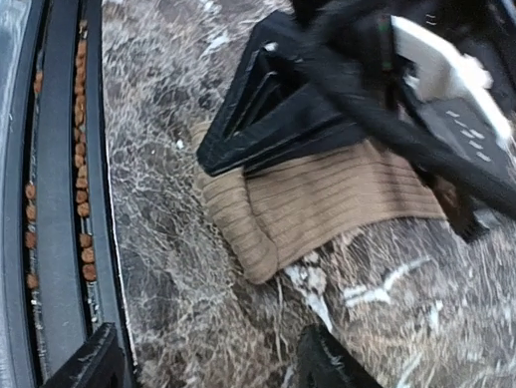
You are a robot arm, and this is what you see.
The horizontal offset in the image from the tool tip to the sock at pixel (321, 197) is 59 mm to the right.
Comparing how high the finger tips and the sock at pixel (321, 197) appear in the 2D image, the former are lower.
